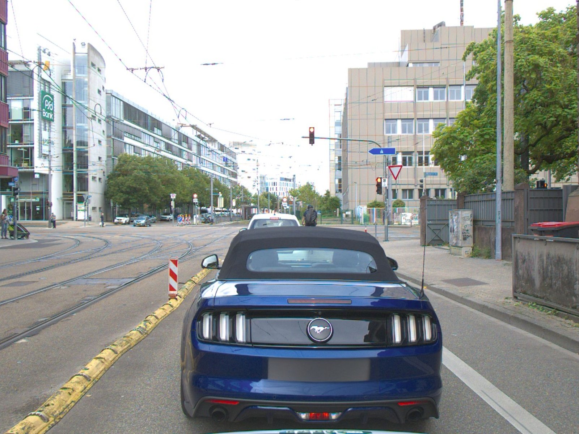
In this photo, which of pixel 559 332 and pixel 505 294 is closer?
pixel 559 332

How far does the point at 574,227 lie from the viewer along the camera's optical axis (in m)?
11.8

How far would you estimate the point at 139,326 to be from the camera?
7920 millimetres

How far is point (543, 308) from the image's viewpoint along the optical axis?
859cm

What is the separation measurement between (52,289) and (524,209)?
37.1 feet

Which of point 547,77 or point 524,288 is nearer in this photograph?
point 524,288

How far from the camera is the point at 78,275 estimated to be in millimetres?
14815

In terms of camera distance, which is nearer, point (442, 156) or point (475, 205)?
point (475, 205)

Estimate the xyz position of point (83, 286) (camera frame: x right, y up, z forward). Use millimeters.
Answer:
(-4336, -1393, 12346)

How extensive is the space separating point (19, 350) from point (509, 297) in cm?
744

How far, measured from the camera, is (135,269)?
15784 millimetres

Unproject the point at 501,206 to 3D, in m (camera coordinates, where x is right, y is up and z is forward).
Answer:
(5.85, 0.28, 16.04)

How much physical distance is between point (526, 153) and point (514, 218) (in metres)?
15.8

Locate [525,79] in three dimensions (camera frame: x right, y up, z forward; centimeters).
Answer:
(1000, 554, 2458)

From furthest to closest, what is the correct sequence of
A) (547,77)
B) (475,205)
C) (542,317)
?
1. (547,77)
2. (475,205)
3. (542,317)

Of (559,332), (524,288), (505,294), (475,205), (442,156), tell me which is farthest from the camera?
(442,156)

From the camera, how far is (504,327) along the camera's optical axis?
805 centimetres

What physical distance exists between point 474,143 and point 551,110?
337 centimetres

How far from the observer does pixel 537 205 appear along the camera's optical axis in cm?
1471

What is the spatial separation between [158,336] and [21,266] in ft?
39.3

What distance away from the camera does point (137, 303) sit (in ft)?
32.7

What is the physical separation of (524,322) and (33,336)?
654 centimetres

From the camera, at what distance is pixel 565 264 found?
26.6 ft
